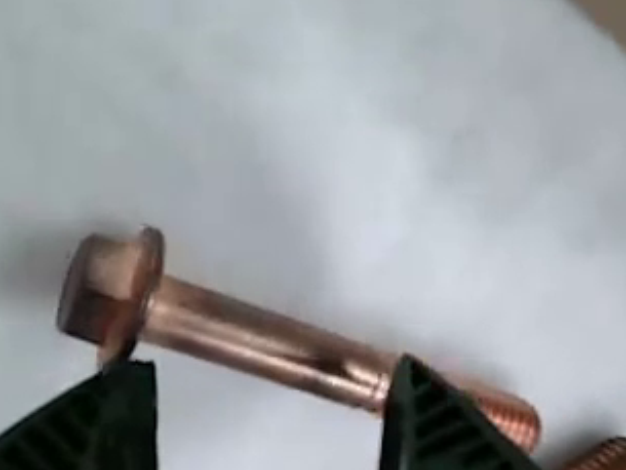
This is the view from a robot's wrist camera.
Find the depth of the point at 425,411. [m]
0.122 m
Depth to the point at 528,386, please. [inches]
5.9 in
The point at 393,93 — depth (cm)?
13.6 cm
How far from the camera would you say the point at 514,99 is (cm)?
14.0 cm
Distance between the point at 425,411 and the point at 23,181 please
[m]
0.064 m
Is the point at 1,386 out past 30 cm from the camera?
No
